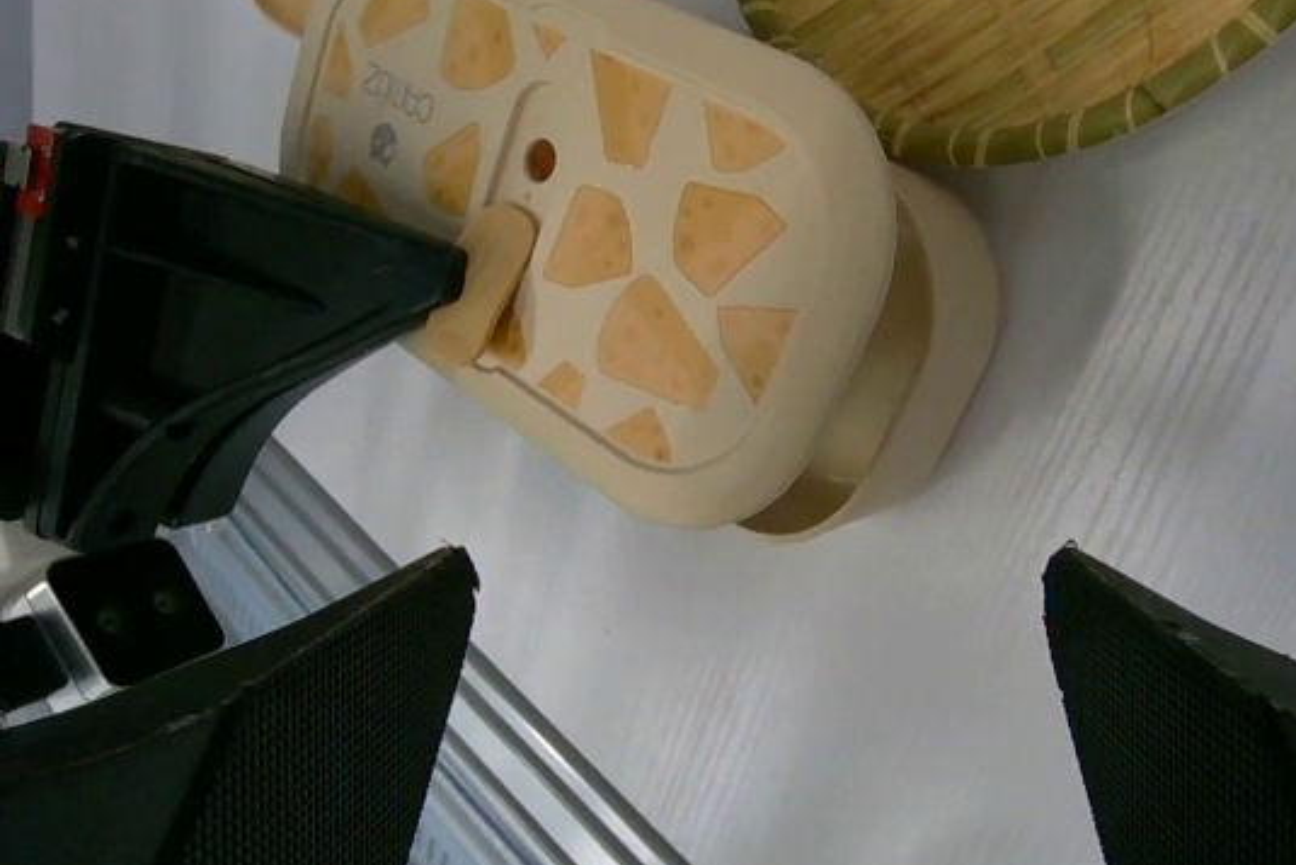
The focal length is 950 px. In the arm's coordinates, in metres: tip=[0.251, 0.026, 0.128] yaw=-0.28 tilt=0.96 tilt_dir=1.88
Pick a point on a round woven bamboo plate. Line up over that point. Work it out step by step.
Round woven bamboo plate: pixel (1013, 10)
Where the gripper would land: (1043, 479)
Gap right in the image ≈ -0.005 m
Gap up in the image ≈ 0.112 m
Image right, in the arm's axes = (cos(yaw), sin(yaw)) = (cos(-0.28), sin(-0.28)) = (0.961, -0.276)
Image up, in the arm's axes = (-sin(yaw), cos(yaw)) = (0.276, 0.961)
Move = gap right · image right + gap up · image up = -0.005 · (0.961, -0.276) + 0.112 · (0.276, 0.961) = (0.026, 0.109) m
Target = tip + move = (0.251, 0.026) + (0.026, 0.109) = (0.277, 0.135) m
Distance to move = √(0.026² + 0.109²) = 0.112 m
Lined up already (within 0.02 m)? 0.112 ≥ 0.02, so no
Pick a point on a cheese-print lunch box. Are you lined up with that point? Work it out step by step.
Cheese-print lunch box: pixel (730, 313)
Where the gripper would land: (1043, 479)
Gap right in the image ≈ -0.032 m
Gap up in the image ≈ 0.041 m
Image right, in the arm's axes = (cos(yaw), sin(yaw)) = (cos(-0.28), sin(-0.28)) = (0.961, -0.276)
Image up, in the arm's axes = (-sin(yaw), cos(yaw)) = (0.276, 0.961)
Move = gap right · image right + gap up · image up = -0.032 · (0.961, -0.276) + 0.041 · (0.276, 0.961) = (-0.019, 0.048) m
Target = tip + move = (0.251, 0.026) + (-0.019, 0.048) = (0.232, 0.074) m
Distance to move = √((-0.019)² + 0.048²) = 0.052 m
Lined up (within 0.02 m)? 0.052 ≥ 0.02, so no
